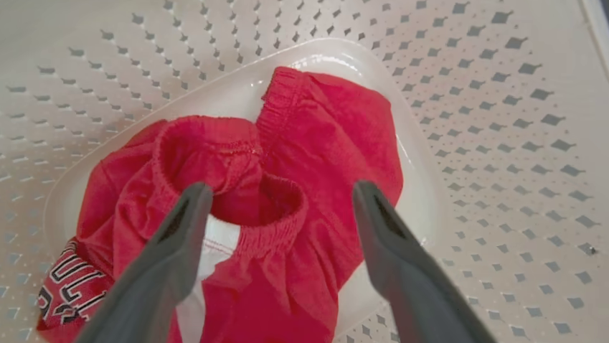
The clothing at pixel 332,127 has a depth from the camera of 201 millimeters.
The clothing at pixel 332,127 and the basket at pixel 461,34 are 77 millimeters apart.
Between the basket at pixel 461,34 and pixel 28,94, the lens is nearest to pixel 28,94.
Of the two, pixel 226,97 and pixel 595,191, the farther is pixel 226,97.
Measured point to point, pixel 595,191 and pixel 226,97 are 198 millimeters apart.
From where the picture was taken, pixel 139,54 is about 158 millimeters away.
